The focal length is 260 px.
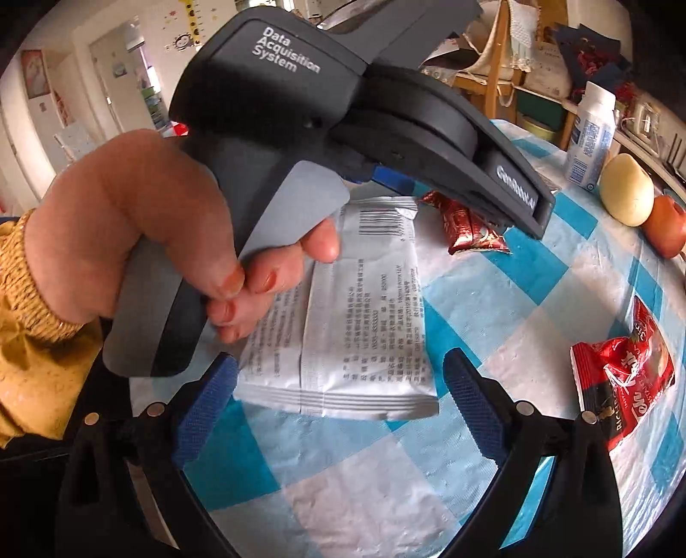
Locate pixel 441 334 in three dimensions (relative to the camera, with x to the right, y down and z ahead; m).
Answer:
(0.053, 0.028, 0.128)

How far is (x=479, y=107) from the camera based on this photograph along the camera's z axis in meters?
1.344

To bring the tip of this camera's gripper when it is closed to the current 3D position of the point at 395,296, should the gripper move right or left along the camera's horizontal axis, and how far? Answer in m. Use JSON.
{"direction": "right", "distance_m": 0.027}

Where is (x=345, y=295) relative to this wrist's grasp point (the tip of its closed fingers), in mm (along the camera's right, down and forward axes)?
(2, -29, 1)

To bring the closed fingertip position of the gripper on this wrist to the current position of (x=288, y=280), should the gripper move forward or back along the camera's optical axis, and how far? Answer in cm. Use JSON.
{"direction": "back", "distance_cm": 3.0}

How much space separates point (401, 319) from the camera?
4.76 inches

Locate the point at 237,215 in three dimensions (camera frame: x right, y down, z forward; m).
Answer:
(-0.031, -0.020, 0.074)

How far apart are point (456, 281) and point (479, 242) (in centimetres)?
2.9

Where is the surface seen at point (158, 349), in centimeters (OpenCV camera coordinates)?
(-7.1, 2.7, 8.3)

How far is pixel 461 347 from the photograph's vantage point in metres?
0.122

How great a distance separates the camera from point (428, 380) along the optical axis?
0.354 feet

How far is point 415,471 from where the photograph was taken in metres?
0.088

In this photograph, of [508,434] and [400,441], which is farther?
[400,441]

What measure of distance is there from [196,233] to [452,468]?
0.131 m

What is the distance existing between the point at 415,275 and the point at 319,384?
2.84 inches

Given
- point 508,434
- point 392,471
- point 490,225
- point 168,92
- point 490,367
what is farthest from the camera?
point 168,92

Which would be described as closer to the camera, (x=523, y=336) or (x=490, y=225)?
(x=523, y=336)

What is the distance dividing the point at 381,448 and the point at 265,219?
104 millimetres

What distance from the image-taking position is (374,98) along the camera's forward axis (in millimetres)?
49

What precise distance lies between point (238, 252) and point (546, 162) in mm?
376

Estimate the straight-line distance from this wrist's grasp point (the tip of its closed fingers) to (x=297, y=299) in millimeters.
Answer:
35

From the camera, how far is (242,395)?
0.378 feet

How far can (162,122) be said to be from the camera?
9.293ft

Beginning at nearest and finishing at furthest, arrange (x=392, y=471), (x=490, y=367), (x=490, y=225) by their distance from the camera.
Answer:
(x=392, y=471) → (x=490, y=367) → (x=490, y=225)

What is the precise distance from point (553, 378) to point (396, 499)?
101 mm

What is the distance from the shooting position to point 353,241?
147 mm

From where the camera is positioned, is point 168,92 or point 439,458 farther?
point 168,92
